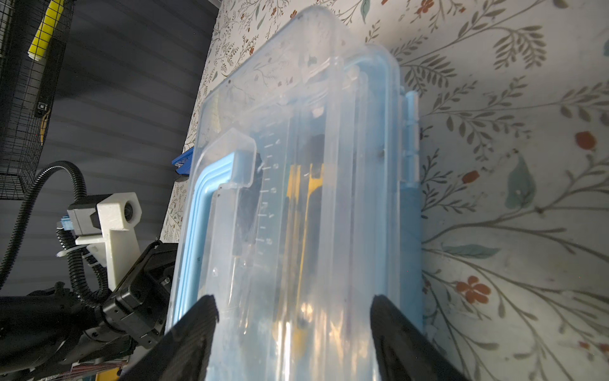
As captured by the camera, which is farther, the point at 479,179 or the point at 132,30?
the point at 132,30

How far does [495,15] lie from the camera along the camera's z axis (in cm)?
15.0

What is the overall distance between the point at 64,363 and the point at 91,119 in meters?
0.526

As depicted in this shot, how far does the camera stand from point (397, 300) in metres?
0.114

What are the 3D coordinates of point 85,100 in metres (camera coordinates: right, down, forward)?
(-0.509, -0.196, 0.521)

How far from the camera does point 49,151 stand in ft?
1.645

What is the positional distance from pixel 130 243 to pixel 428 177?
0.298 metres

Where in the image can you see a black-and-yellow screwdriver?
[303,197]

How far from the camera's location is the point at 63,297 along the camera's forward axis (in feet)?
0.727

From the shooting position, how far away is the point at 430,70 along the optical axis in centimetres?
17.5

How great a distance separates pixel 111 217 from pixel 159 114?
0.526 meters

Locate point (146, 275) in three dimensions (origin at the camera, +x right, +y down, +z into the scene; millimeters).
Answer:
(-151, 87, 220)

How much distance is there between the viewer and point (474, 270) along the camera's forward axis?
135mm

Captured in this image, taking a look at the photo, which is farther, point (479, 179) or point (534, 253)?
point (479, 179)

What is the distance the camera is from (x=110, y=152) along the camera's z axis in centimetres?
57.6

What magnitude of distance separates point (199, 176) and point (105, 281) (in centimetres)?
18.5

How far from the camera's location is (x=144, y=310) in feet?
0.691

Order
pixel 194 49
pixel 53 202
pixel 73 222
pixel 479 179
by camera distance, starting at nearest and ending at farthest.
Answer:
1. pixel 479 179
2. pixel 73 222
3. pixel 53 202
4. pixel 194 49
